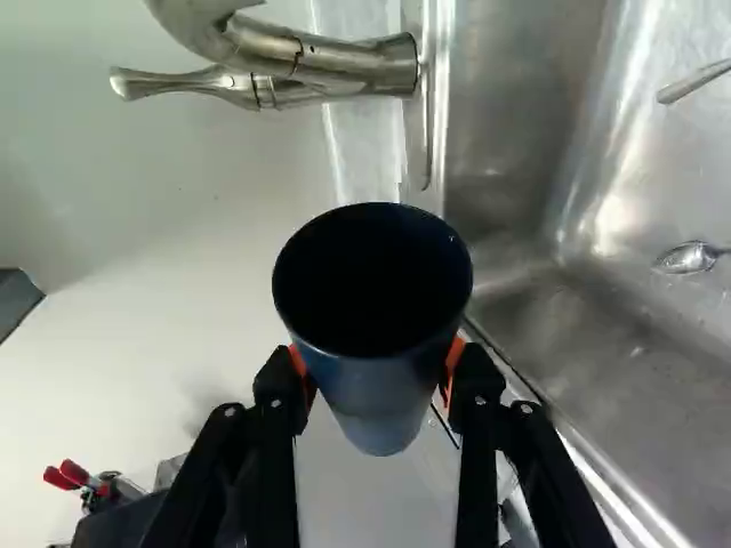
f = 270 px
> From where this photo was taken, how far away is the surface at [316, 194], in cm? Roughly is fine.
43 centimetres
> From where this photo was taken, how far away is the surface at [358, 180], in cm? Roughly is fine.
41 centimetres
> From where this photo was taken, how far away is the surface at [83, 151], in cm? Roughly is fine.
30 centimetres
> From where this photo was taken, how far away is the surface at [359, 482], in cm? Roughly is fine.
40 centimetres
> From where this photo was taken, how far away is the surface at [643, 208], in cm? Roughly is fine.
31 centimetres
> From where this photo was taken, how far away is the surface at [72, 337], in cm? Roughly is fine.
40 centimetres
